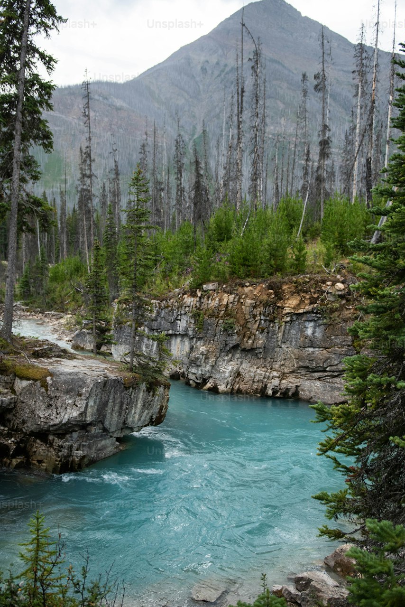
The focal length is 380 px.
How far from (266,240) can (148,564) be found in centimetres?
1958

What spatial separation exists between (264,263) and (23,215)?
14377 mm

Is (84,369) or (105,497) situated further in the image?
(84,369)

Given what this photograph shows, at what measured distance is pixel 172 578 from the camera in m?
8.10

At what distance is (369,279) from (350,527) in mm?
7564

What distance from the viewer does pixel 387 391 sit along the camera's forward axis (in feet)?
19.3

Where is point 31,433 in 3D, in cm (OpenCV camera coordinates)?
(-558, 423, 1237)

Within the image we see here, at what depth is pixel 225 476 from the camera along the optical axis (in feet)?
43.2

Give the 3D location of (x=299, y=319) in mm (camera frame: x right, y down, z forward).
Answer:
(5633, 945, 22383)

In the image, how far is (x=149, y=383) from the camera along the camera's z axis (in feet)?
50.2

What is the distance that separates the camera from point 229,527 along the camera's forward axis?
10.2 metres

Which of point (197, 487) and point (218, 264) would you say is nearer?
point (197, 487)

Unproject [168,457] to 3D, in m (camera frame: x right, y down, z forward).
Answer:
(-1.33, 5.94, 14.64)

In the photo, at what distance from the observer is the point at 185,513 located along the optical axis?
35.5 feet

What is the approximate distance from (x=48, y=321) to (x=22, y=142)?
30151mm

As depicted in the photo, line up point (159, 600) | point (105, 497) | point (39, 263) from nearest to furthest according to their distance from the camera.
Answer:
point (159, 600) < point (105, 497) < point (39, 263)

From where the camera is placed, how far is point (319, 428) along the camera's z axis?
18537 mm

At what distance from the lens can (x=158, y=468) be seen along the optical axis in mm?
13622

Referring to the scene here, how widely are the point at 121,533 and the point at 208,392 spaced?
1458 cm

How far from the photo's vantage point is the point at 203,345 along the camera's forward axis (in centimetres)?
2467

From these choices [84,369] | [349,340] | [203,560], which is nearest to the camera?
[203,560]

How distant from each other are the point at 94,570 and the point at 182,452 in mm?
7282

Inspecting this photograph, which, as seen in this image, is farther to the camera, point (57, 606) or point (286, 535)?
point (286, 535)
